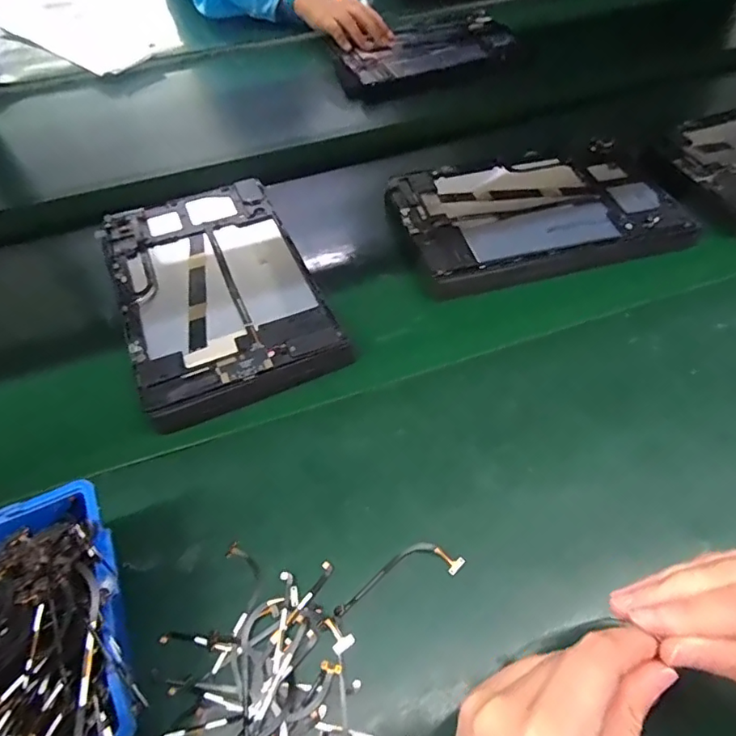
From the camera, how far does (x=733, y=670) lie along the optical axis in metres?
0.200

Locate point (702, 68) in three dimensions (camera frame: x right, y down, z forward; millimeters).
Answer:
(473, -424, 748)

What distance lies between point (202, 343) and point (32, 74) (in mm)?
622

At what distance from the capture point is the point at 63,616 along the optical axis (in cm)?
23.6

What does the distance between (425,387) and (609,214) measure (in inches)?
10.00

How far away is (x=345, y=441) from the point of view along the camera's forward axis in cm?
36.8

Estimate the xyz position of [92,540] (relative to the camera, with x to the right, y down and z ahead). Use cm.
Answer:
(-13.7, 8.6, 26.3)

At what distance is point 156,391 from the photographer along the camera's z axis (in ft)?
1.227

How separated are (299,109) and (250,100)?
8.2 centimetres

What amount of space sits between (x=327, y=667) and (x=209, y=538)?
0.107 m

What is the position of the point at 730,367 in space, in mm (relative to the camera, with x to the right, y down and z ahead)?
(274, 0, 398)

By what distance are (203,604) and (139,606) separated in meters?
0.037

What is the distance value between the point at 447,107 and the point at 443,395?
43.8 centimetres

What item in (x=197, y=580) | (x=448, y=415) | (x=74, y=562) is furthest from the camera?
(x=448, y=415)

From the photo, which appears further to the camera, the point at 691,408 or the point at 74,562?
the point at 691,408

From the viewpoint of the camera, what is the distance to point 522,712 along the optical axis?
0.184m

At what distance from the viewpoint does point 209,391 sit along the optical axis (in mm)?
374

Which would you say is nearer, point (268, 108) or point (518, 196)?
point (518, 196)

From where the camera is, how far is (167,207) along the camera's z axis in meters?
0.512

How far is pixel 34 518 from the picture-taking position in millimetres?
288

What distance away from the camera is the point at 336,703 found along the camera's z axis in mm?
274

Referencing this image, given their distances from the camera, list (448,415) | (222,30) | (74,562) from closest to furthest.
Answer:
(74,562), (448,415), (222,30)

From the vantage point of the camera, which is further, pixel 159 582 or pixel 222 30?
pixel 222 30
